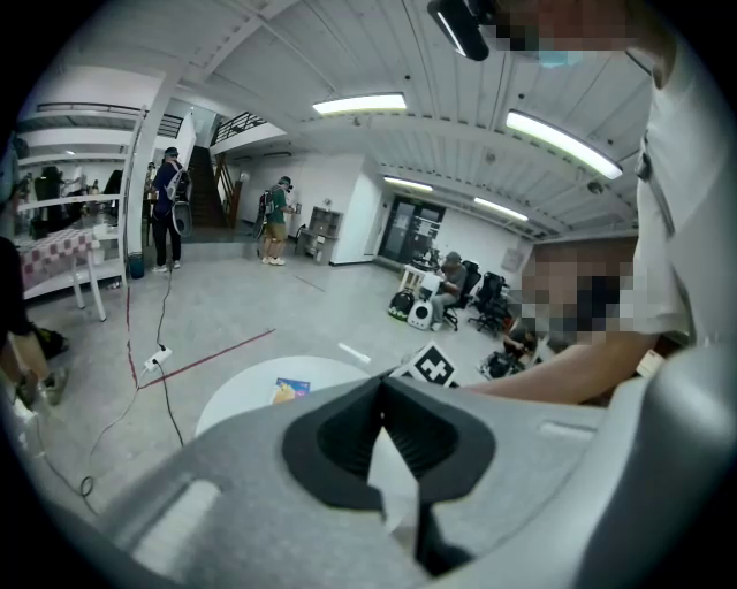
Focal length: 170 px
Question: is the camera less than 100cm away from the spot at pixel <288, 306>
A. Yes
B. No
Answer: B.

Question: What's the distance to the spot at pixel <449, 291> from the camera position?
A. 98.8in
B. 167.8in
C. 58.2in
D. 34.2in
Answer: A.

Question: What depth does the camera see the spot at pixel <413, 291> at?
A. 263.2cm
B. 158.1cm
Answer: A.

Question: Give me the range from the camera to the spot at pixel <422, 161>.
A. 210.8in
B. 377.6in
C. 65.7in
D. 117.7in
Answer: D.

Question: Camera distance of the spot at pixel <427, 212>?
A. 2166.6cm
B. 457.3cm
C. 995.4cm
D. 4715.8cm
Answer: B.

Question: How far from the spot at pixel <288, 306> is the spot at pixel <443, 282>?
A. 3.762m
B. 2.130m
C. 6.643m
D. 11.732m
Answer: B.

